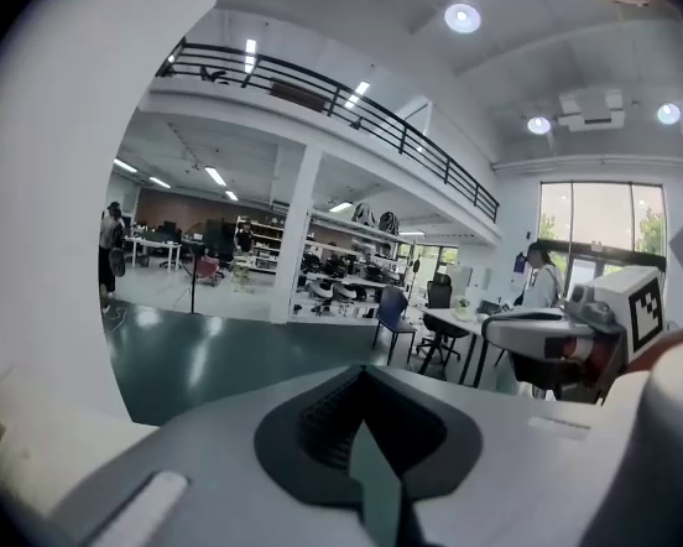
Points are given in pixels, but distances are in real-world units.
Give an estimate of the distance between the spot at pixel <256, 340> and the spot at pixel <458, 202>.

Approximately 393.9 cm

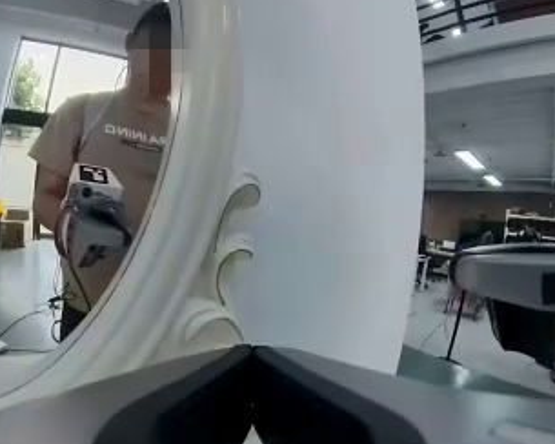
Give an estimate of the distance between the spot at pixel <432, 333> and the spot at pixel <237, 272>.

Approximately 332.7 cm

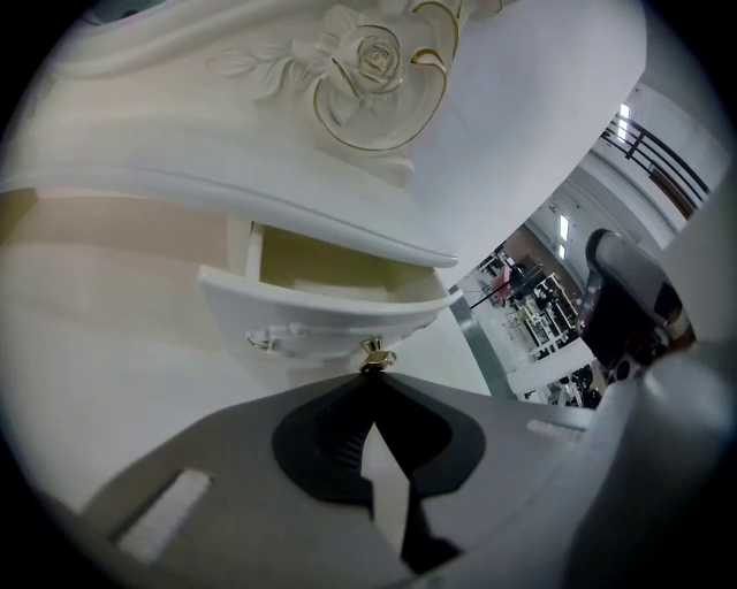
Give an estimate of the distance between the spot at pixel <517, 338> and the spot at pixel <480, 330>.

Approximately 197.1 cm

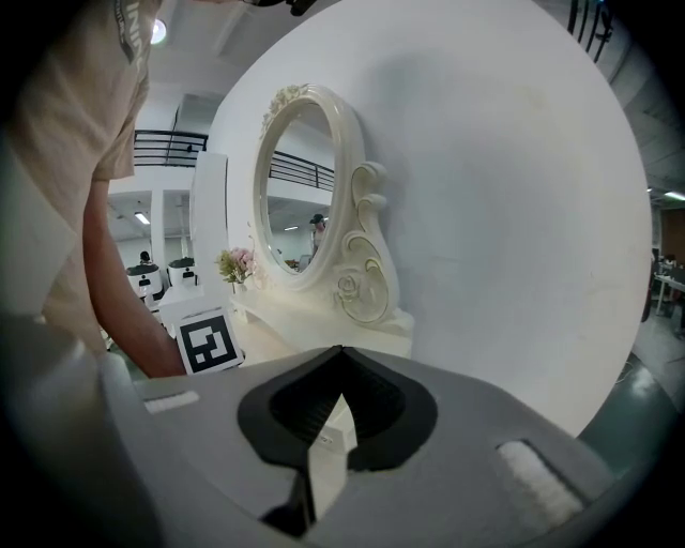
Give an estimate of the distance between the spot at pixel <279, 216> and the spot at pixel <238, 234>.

Approximately 62.6 cm

